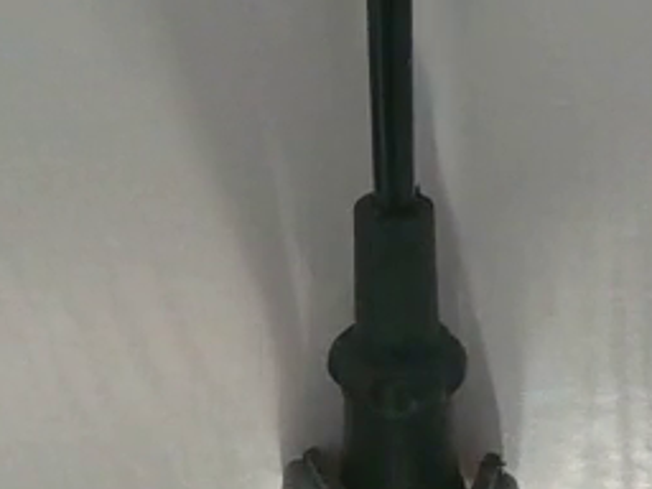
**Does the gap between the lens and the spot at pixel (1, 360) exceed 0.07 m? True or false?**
true

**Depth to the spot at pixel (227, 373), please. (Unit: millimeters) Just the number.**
144

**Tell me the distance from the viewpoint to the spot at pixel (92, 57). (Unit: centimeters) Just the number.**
12.1

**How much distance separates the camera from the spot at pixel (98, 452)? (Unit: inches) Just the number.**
6.0

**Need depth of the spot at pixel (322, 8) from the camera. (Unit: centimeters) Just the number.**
11.7

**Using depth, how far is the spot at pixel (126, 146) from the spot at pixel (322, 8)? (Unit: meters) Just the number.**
0.027

